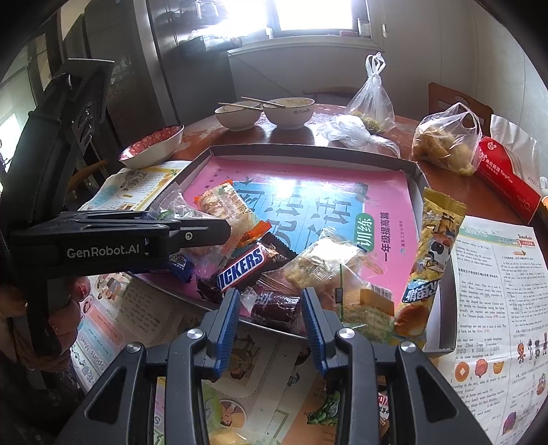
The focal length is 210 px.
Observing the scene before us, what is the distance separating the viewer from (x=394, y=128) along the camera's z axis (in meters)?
0.397

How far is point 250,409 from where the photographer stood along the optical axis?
0.363ft

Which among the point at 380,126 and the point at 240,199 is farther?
the point at 380,126

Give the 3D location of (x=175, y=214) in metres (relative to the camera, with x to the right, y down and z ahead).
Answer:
(-0.075, -0.020, 0.151)

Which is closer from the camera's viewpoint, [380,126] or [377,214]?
[377,214]

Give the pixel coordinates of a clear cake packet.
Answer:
(326, 263)

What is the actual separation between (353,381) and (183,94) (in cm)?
108.5

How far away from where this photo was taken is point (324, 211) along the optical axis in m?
0.211

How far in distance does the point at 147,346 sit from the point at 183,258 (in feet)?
0.295

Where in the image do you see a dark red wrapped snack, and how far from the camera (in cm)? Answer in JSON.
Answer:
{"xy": [274, 308], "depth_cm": 12.5}

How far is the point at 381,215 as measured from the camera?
19.7 cm

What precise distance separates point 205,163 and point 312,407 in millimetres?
322

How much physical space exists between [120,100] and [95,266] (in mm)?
1140

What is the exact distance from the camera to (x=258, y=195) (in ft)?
0.798

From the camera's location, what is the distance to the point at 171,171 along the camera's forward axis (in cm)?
35.1

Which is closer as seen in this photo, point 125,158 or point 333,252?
point 333,252

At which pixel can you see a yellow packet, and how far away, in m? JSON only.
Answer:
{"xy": [432, 253], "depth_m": 0.104}

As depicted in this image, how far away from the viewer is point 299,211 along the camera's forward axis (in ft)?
0.705

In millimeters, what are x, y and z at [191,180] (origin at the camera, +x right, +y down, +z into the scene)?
(-113, -83, 274)

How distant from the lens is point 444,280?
0.121 m
